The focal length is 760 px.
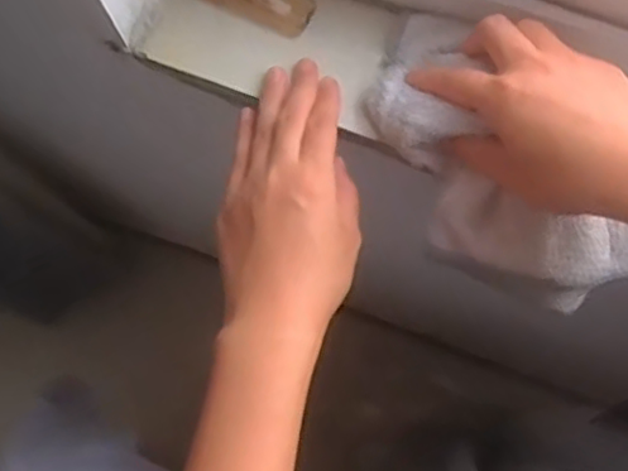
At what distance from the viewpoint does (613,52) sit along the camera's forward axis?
422 mm

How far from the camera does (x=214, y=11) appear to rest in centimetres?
45.0

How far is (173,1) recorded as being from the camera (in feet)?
1.474

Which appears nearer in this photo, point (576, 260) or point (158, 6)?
point (576, 260)

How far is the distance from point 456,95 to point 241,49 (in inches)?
5.49

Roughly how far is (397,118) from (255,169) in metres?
0.080

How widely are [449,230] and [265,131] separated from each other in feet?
0.373

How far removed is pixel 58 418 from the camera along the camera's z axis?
2.982 ft

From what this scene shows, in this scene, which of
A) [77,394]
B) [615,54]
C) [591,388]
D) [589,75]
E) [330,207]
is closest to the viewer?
[589,75]

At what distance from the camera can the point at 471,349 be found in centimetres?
116.8

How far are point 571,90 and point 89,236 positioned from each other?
0.969 meters

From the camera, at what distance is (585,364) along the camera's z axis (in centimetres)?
110.5

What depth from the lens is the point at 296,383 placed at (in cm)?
35.6

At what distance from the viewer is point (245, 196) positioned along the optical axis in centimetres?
39.1

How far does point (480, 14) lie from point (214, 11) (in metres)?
0.158

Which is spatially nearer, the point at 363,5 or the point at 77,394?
the point at 363,5

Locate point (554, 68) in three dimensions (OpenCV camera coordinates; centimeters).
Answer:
(11.2, -7.8, 34.8)

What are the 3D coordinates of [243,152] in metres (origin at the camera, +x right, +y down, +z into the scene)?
(-0.039, -0.046, 0.419)

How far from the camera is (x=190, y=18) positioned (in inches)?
17.68

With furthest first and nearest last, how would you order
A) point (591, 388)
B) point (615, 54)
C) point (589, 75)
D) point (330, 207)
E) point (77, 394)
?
1. point (591, 388)
2. point (77, 394)
3. point (615, 54)
4. point (330, 207)
5. point (589, 75)

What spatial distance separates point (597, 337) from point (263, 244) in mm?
831

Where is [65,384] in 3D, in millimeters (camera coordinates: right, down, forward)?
(-317, 188, 1008)
